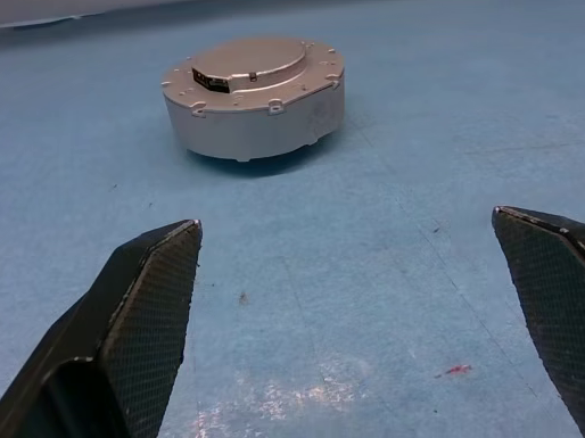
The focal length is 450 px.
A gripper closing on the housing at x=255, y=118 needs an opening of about 9.6 centimeters.
